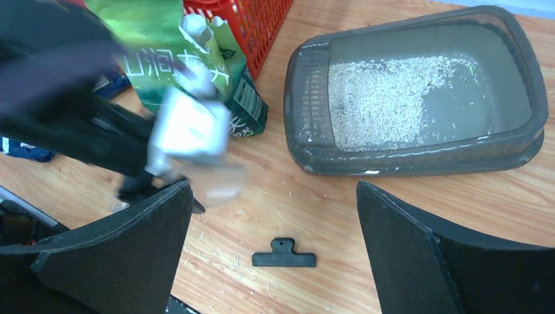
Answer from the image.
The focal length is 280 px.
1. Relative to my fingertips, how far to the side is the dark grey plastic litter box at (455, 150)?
right: 0.237 m
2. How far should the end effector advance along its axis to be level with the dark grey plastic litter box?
0.151 m
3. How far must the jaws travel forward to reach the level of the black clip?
0.076 m
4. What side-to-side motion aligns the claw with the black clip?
right: 0.021 m
